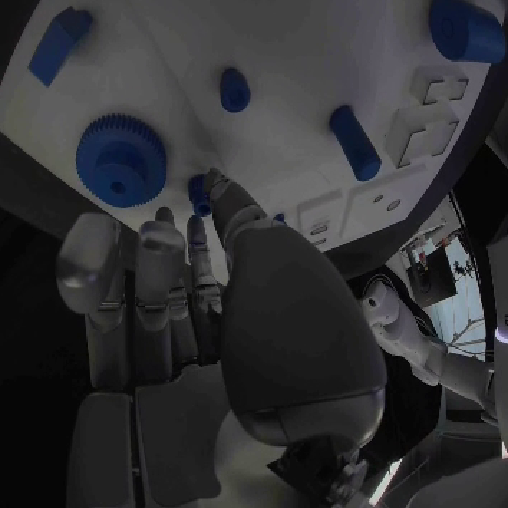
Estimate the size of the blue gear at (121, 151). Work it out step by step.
Actual size ≈ 5.3 cm
Opposite edges: (121, 115), (121, 207)
Apparent size = 207 − 115 = 92 px
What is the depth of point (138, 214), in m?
0.166
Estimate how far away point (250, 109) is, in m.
0.093
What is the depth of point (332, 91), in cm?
8.7
